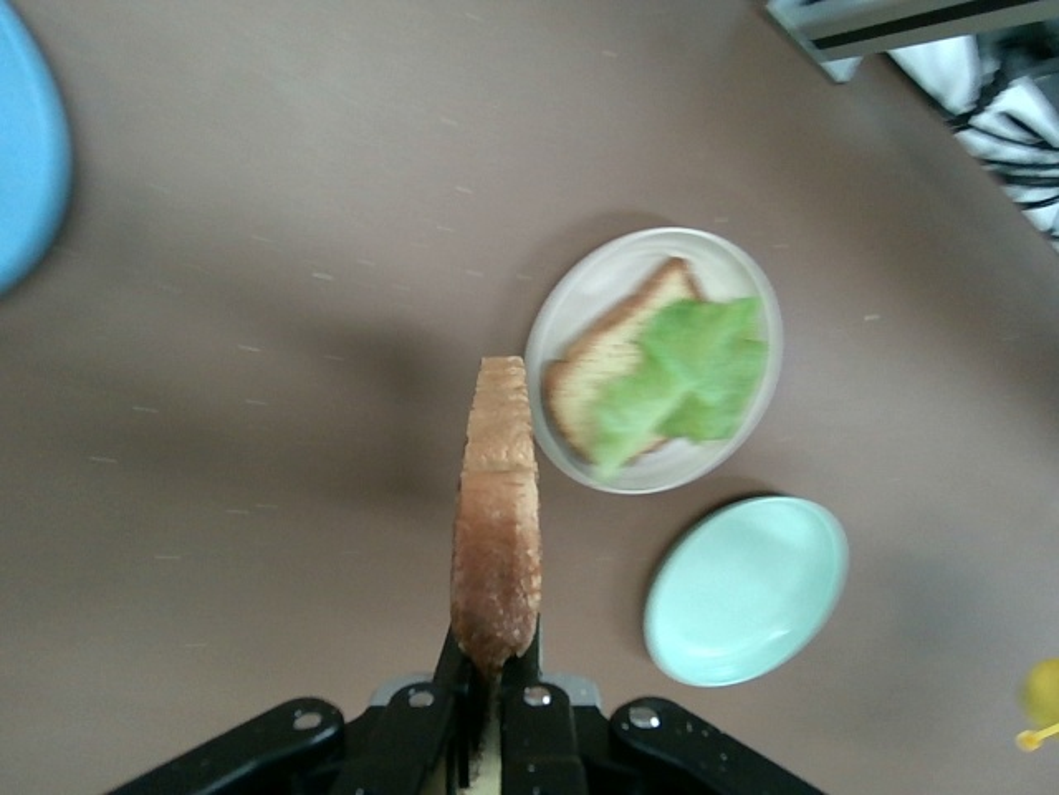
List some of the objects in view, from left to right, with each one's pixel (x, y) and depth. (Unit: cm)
- blue plate: [35, 146], 30.8 cm
- white bread slice: [495, 585], 13.7 cm
- white bread slice: [608, 350], 43.9 cm
- green lettuce leaf: [699, 370], 44.0 cm
- white plate: [723, 270], 46.0 cm
- light turquoise plate: [755, 580], 59.2 cm

